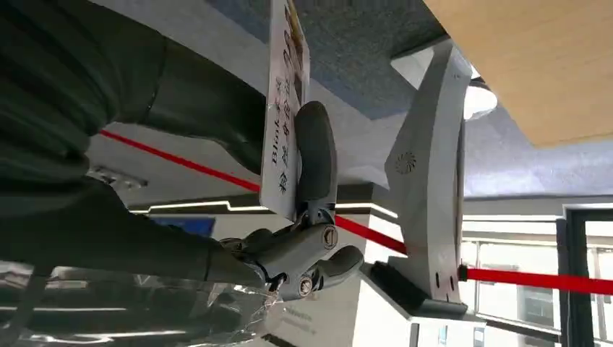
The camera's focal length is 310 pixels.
Could you tell me how far apart point x=507, y=130 and point x=400, y=170 really are?
(A) 0.50m
(B) 1.10m
(B) 1.10m
At what distance from the camera does point x=400, y=170 appear?
(A) 0.62m
(B) 2.44m
(C) 1.23m
(D) 4.87m
(C) 1.23m
depth of point x=446, y=147
(A) 2.17m
(B) 1.23m
(B) 1.23m
Distance of point x=396, y=173 from camera < 2m?
(A) Yes
(B) No
(A) Yes
Order point x=507, y=130 and point x=535, y=313 by distance to the camera: which is closest?
(A) point x=507, y=130
(B) point x=535, y=313
(A) point x=507, y=130
If you stretched a string from point x=553, y=243 straight to point x=396, y=173, how long would it be?
(A) 2.82m
(B) 0.65m
(C) 5.88m
(D) 1.35m
(A) 2.82m
how far away is point x=553, y=243 from the camera in this shot
(A) 1.47m
(B) 6.26m
(C) 3.03m
(C) 3.03m
